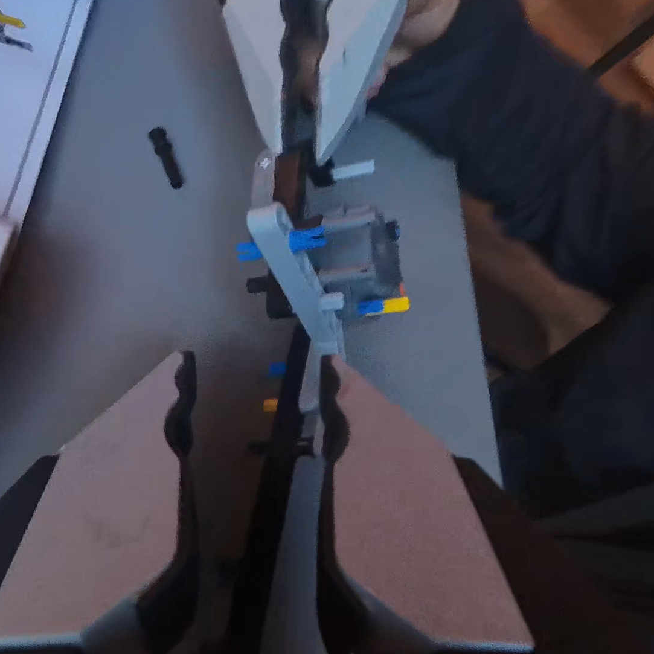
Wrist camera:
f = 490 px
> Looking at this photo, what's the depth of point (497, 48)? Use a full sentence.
The distance from the camera to point (497, 48) is 35.2 cm.
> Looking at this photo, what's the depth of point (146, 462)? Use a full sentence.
The distance from the camera to point (146, 462) is 8.4 cm.
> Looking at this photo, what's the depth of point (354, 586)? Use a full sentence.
The distance from the camera to point (354, 586) is 6.5 cm.
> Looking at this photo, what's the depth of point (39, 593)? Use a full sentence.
The distance from the camera to point (39, 593) is 5.8 cm.
